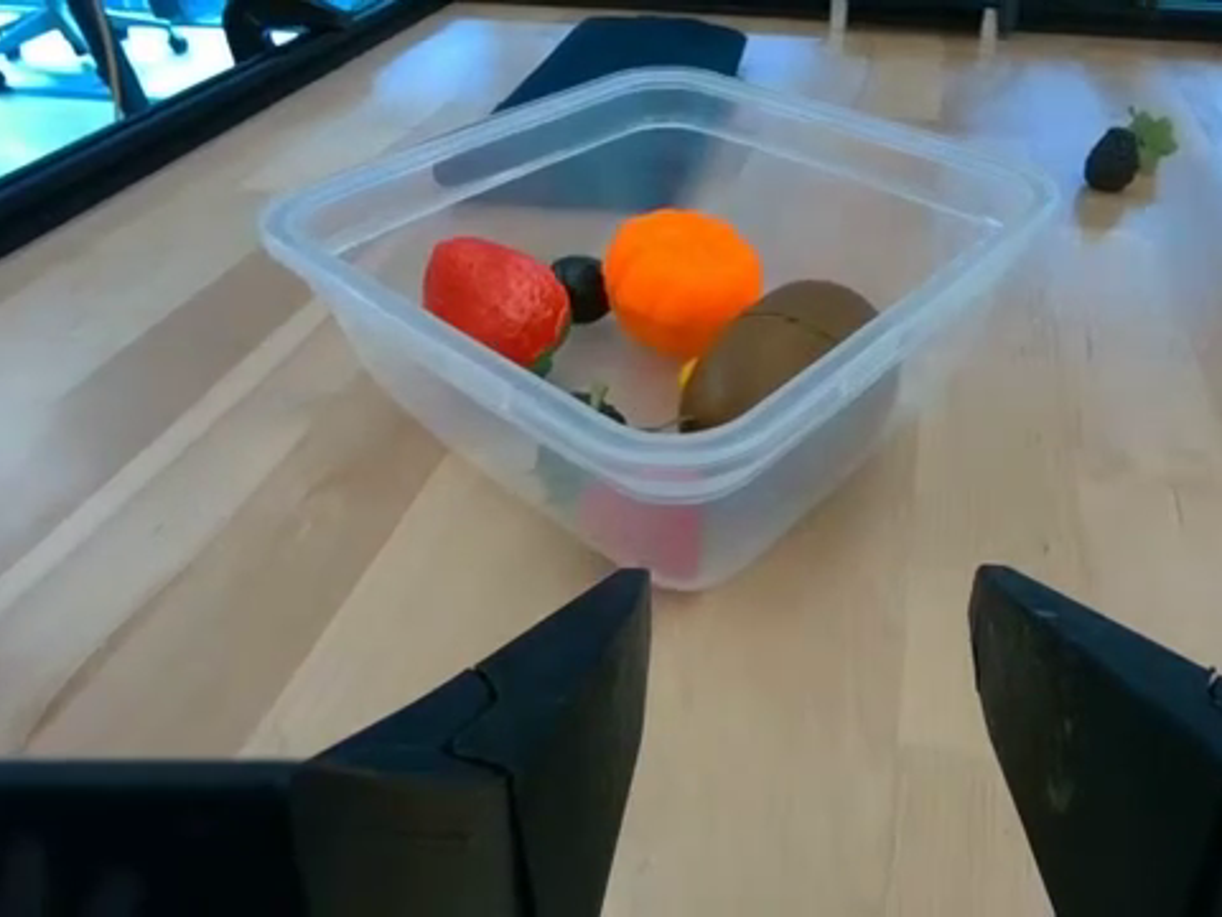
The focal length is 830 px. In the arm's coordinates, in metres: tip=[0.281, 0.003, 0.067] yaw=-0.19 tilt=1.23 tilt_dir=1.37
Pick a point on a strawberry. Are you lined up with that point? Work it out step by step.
Strawberry: pixel (497, 296)
Spot straight below the gripper: (766, 879)
Error right in the picture ≈ -0.076 m
Error up in the picture ≈ 0.140 m
Picture right, in the arm's axes = (cos(yaw), sin(yaw)) = (cos(-0.19), sin(-0.19)) = (0.982, -0.189)
Picture up, in the arm's axes = (-sin(yaw), cos(yaw)) = (0.189, 0.982)
Move = error right × picture right + error up × picture up = -0.076 × (0.982, -0.189) + 0.140 × (0.189, 0.982) = (-0.048, 0.152) m
Goal = tip + move = (0.281, 0.003) + (-0.048, 0.152) = (0.233, 0.155) m
Length of the move = √((-0.048)² + 0.152²) = 0.159 m
Lined up (within 0.02 m)? 0.159 ≥ 0.02, so no
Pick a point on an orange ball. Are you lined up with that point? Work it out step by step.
Orange ball: pixel (683, 273)
Spot straight below the gripper: (766, 879)
Error right in the picture ≈ -0.024 m
Error up in the picture ≈ 0.161 m
Picture right, in the arm's axes = (cos(yaw), sin(yaw)) = (cos(-0.19), sin(-0.19)) = (0.982, -0.189)
Picture up, in the arm's axes = (-sin(yaw), cos(yaw)) = (0.189, 0.982)
Move = error right × picture right + error up × picture up = -0.024 × (0.982, -0.189) + 0.161 × (0.189, 0.982) = (0.007, 0.163) m
Goal = tip + move = (0.281, 0.003) + (0.007, 0.163) = (0.288, 0.166) m
Length of the move = √(0.007² + 0.163²) = 0.163 m
Lined up (within 0.02 m)? 0.163 ≥ 0.02, so no
